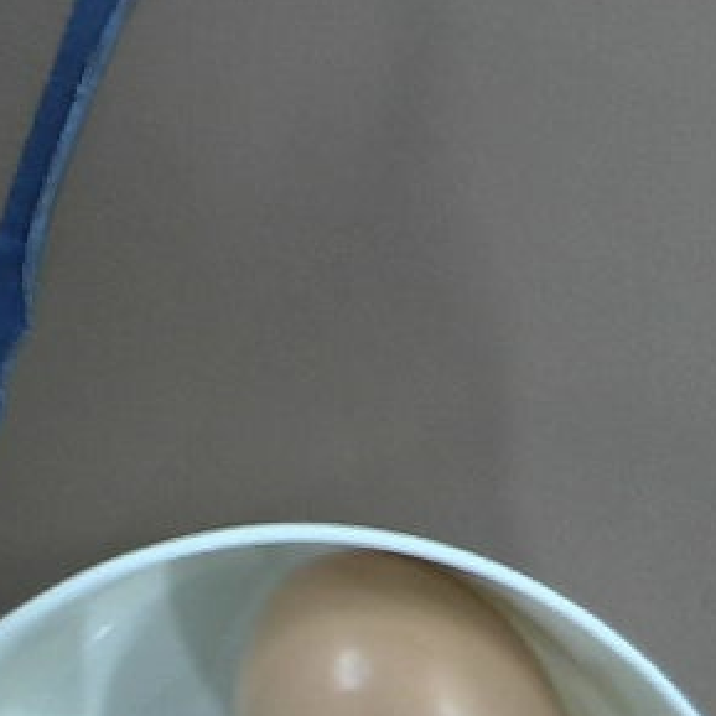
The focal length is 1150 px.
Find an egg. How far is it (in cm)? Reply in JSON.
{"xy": [390, 694], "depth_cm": 14.7}
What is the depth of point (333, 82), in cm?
18.3
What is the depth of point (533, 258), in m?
0.184
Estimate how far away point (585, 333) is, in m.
0.184
